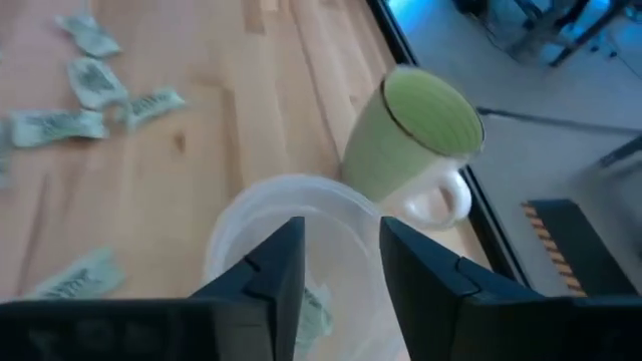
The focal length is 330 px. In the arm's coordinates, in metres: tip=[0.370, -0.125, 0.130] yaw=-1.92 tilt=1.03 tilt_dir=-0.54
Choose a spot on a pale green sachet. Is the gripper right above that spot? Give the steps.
Pale green sachet: at (41, 126)
Where the gripper would land: (269, 326)
Gap right in the picture ≈ -0.175 m
Gap up in the picture ≈ 0.112 m
Picture right, in the arm's axes = (cos(yaw), sin(yaw)) = (cos(-1.92), sin(-1.92)) = (-0.342, -0.940)
Picture up, in the arm's axes = (-sin(yaw), cos(yaw)) = (0.940, -0.342)
Move = gap right × picture right + gap up × picture up = -0.175 × (-0.342, -0.940) + 0.112 × (0.940, -0.342) = (0.165, 0.126) m
New position = tip + move = (0.370, -0.125) + (0.165, 0.126) = (0.535, 0.001) m
Distance to move = √(0.165² + 0.126²) = 0.208 m
Lined up (within 0.02 m)? 0.208 ≥ 0.02, so no
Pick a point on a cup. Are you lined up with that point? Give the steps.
Cup: at (415, 140)
Where the gripper would land: (269, 326)
Gap right in the picture ≈ 0.066 m
Gap up in the picture ≈ 0.095 m
Picture right, in the arm's axes = (cos(yaw), sin(yaw)) = (cos(-1.92), sin(-1.92)) = (-0.342, -0.940)
Picture up, in the arm's axes = (-sin(yaw), cos(yaw)) = (0.940, -0.342)
Move = gap right × picture right + gap up × picture up = 0.066 × (-0.342, -0.940) + 0.095 × (0.940, -0.342) = (0.067, -0.095) m
New position = tip + move = (0.370, -0.125) + (0.067, -0.095) = (0.437, -0.220) m
Distance to move = √(0.067² + (-0.095)²) = 0.116 m
Lined up (within 0.02 m)? 0.116 ≥ 0.02, so no
